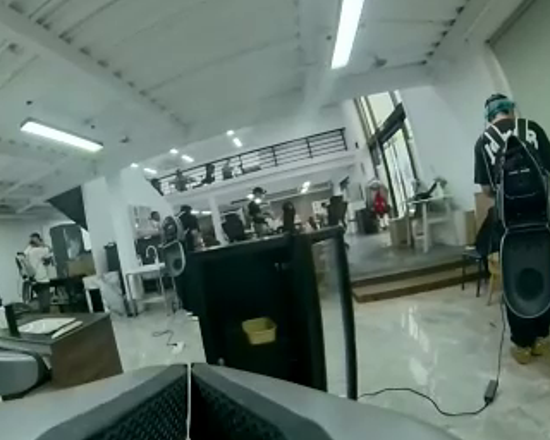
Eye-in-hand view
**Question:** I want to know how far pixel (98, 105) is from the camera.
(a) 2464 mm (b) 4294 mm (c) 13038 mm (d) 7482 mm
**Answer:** a

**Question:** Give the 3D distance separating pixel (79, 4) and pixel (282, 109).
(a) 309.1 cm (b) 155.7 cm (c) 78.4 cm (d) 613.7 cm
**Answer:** a

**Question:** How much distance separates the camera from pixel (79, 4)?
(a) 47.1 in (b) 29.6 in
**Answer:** a

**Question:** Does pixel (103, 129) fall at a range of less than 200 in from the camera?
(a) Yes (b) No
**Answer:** a

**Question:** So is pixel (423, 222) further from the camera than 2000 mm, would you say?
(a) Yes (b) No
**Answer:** a

